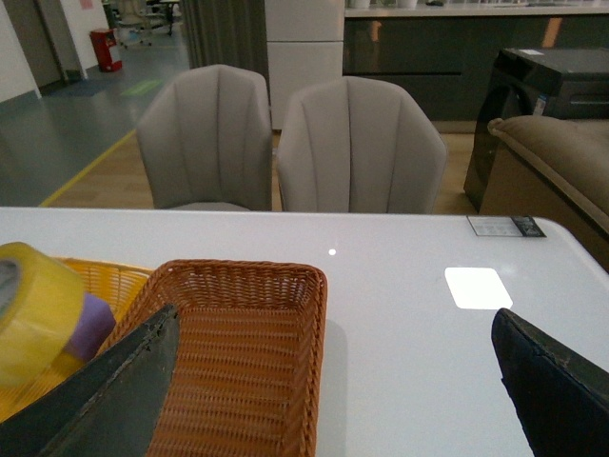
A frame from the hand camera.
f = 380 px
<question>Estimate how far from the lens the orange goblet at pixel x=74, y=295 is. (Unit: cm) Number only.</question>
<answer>Orange goblet not found.</answer>
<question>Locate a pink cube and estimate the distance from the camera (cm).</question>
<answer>Not in view.</answer>
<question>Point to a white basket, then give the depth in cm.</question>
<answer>Not visible.</answer>
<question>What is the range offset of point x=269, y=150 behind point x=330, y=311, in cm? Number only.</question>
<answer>60.1</answer>
